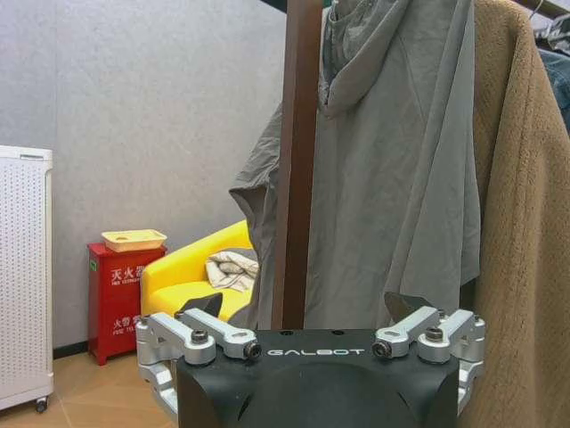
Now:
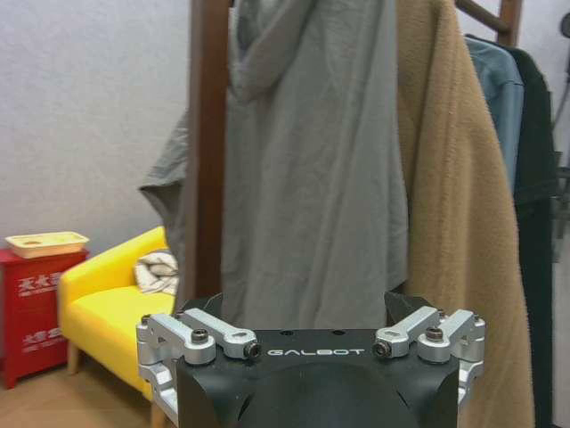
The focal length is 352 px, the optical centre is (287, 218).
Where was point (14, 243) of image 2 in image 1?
[108, 239]
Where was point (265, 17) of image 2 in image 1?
[352, 44]
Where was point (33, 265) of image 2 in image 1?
[122, 258]
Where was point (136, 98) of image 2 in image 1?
[210, 108]
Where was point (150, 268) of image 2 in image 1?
[219, 266]
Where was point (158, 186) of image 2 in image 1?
[245, 189]
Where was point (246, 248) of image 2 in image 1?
[325, 245]
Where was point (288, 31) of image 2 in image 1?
[373, 57]
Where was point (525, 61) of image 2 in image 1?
out of view
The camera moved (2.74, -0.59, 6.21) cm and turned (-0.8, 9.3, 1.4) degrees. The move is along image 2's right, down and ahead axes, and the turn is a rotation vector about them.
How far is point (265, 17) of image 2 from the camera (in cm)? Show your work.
Match in image 1: (352, 44)
Lens distortion: small
Without the rotation = (352, 44) rotated by (0.8, -9.3, -1.4) degrees = (290, 40)
Disparity in x = 290 - 265 = 25 px
Pixels from centre = 290 - 287 = 3 px
Depth = (focal length * move right - pixels from centre * move ahead) / disparity = (352 * 2.74 - 3 * 6.21) / 25 = (964.48 - 18.63) / 25 = 945.85 / 25 = 37.8 cm
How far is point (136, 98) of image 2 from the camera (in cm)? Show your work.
Match in image 1: (210, 108)
Lens distortion: small
Without the rotation = (210, 108) rotated by (0.8, -9.3, -1.4) degrees = (144, 99)
Disparity in x = 144 - 136 = 8 px, too small to triangulate
Estimated depth ~ 204.1 cm
